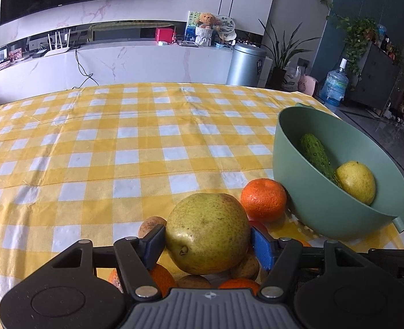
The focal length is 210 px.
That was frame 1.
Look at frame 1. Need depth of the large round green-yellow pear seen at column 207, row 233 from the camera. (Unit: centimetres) 11.8 cm
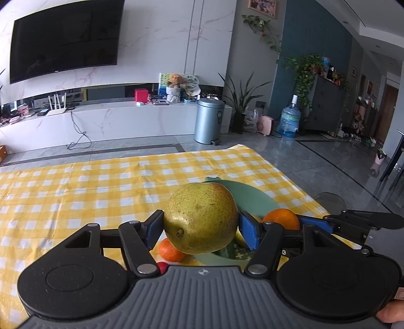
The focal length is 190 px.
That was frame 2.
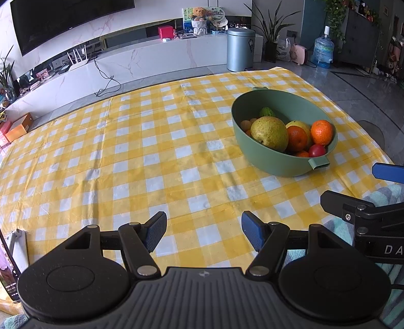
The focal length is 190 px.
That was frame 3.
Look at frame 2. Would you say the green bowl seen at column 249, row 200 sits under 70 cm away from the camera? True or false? true
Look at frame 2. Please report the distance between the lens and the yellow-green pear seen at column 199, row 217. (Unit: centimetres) 11.9 cm
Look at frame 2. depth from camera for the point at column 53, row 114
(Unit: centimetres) 122.4 cm
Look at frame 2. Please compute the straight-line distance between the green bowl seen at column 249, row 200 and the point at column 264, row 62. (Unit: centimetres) 226.5 cm
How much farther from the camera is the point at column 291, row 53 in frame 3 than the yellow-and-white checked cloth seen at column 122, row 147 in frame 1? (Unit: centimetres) 149.8 cm
